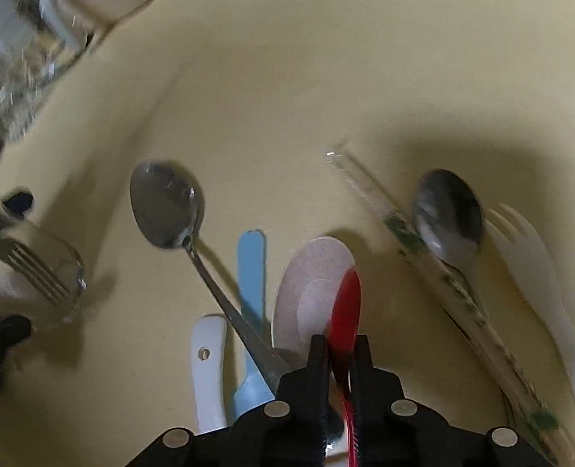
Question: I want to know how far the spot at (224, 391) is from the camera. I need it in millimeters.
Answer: 146 mm

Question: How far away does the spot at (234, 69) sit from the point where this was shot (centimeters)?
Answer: 21.9 cm

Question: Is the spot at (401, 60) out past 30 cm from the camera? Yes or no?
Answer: no

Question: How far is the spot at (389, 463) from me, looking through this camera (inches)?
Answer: 2.4 in

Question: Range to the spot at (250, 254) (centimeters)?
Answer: 16.5 cm

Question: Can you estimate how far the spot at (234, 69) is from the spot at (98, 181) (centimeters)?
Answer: 13.2 cm

